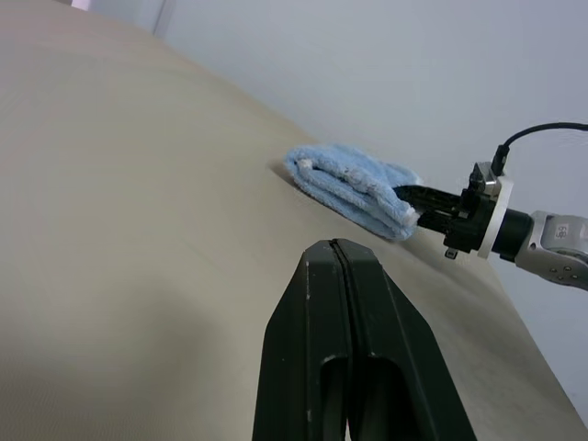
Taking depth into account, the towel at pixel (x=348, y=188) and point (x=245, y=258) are 184 millimetres apart.
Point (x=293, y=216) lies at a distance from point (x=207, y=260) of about 126 millimetres.
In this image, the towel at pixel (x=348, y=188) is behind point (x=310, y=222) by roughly 54 millimetres.
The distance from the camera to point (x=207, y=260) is 209 millimetres.
